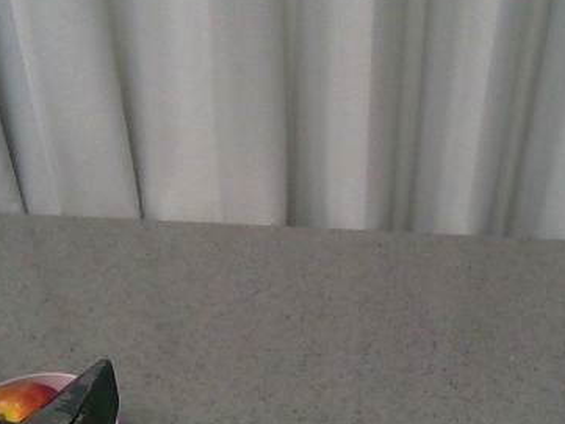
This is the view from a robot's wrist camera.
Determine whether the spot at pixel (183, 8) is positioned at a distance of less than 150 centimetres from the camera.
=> yep
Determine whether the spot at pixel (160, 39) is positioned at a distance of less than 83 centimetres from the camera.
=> yep
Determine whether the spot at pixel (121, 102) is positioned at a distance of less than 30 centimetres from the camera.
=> nope
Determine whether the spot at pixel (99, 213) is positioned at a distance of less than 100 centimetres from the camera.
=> yep
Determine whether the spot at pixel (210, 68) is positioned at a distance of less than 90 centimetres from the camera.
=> yep
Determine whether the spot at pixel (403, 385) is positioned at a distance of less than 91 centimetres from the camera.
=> yep
